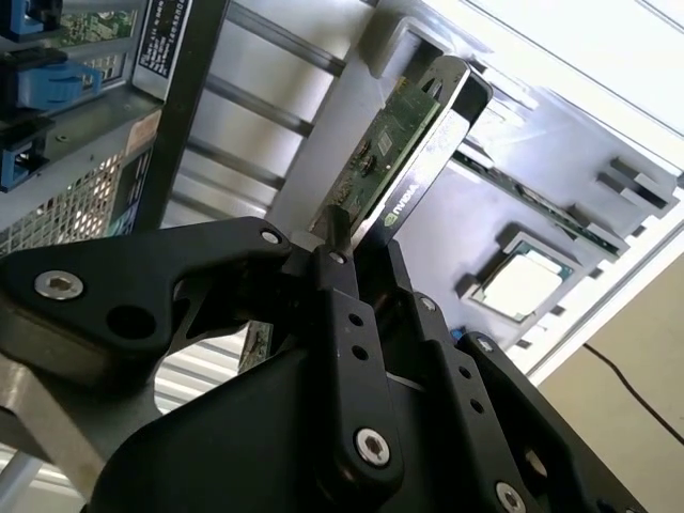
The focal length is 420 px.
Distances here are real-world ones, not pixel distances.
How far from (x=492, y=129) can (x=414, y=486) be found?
0.726 ft

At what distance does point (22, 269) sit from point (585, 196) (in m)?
0.289

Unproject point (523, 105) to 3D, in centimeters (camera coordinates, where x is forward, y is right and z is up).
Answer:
(21.8, 9.5, 7.8)

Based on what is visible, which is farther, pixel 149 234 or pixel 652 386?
pixel 652 386

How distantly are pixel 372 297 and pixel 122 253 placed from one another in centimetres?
7.9

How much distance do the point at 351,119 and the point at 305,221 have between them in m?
0.073

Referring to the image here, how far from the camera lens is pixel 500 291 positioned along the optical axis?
0.288 metres

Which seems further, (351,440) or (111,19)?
(111,19)

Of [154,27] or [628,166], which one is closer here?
[154,27]

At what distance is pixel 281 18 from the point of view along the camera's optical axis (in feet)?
0.729

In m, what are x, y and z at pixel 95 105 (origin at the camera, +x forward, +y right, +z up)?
(0.177, -0.104, 0.064)

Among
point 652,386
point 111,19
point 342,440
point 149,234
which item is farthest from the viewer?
point 652,386

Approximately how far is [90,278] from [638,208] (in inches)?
12.14

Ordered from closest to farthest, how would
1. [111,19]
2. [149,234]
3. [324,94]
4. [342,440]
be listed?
[342,440] < [149,234] < [111,19] < [324,94]

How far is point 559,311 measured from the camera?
323 mm

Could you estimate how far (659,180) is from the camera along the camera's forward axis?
24.4 cm

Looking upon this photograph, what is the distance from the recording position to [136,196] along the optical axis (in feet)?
0.810

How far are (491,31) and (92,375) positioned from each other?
0.243m

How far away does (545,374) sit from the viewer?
1.179 feet

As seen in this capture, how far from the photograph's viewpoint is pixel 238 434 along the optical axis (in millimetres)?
62

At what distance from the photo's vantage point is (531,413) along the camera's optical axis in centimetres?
9.4

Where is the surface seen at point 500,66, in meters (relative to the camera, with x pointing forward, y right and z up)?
(0.232, 0.088, 0.104)

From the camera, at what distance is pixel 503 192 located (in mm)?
267
